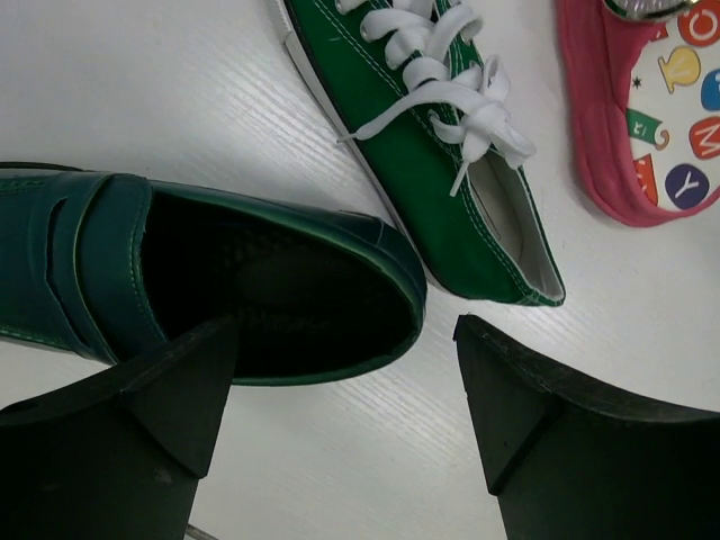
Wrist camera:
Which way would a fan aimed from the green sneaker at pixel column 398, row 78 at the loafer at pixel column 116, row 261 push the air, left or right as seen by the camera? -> Left
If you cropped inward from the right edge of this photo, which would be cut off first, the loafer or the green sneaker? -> The green sneaker
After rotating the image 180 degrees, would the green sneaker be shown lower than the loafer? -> Yes
